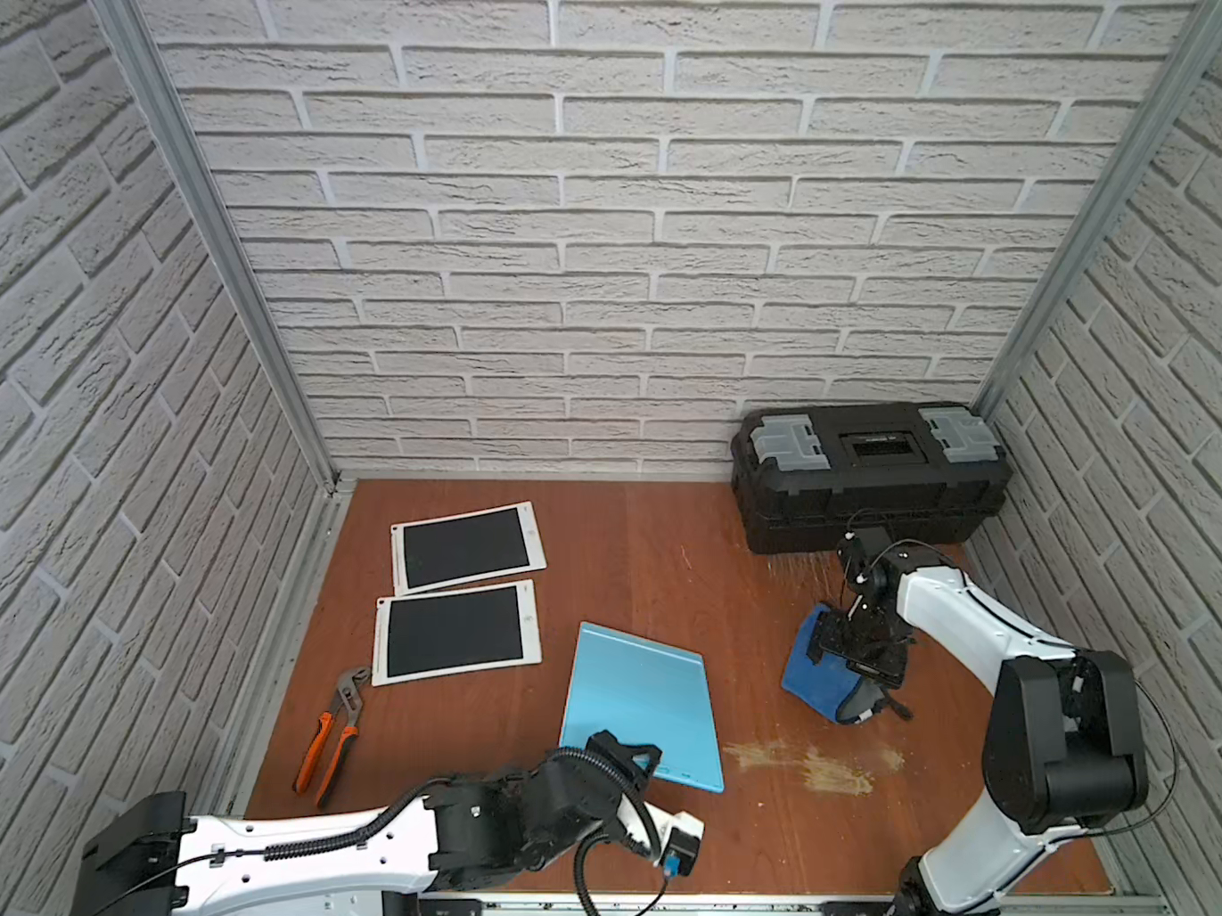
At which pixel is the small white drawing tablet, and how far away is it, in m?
(473, 546), 1.126 m
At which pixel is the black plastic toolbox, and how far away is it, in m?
(810, 477), 0.999 m
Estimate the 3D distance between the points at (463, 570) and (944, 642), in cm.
73.1
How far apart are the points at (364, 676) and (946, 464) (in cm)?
94.9
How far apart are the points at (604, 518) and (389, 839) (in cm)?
74.7
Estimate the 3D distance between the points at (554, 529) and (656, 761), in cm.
52.7
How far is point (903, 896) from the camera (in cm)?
67.8
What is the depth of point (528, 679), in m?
0.962
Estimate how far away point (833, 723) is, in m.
0.899
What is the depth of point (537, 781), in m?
0.541
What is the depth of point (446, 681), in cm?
97.0
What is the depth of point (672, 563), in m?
1.107
